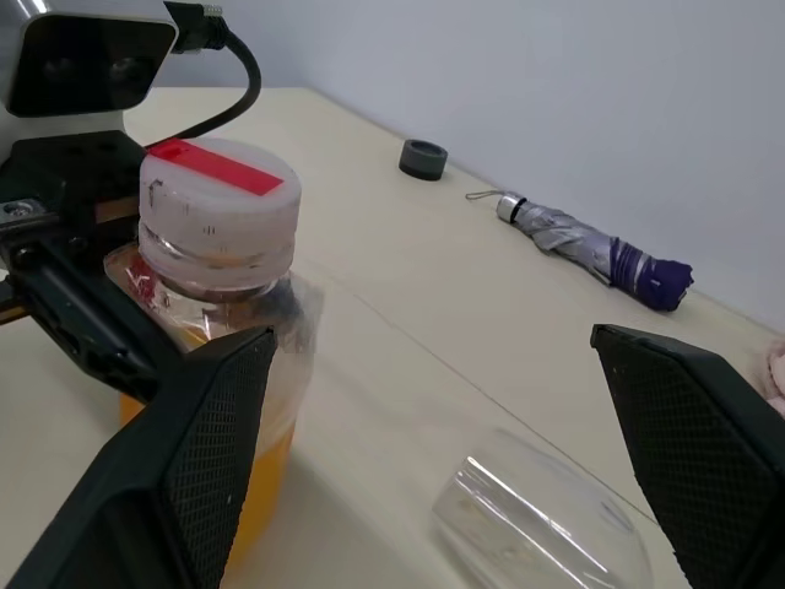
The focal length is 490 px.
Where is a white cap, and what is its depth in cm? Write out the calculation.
Position in the image: (216, 236)
Endpoints: (140, 214), (297, 214)
Span in the image = 297 - 140 = 157 px
True span ≈ 3.7 cm
Distance = focal length * true span / span in the image = 490 * 3.7 / 157 = 11.5 cm
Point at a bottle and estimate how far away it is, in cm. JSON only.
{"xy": [205, 269], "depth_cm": 11.4}
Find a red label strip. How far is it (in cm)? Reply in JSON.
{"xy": [184, 153], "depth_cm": 12.1}
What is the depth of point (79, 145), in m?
0.153
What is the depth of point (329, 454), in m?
0.270
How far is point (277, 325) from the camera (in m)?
0.132
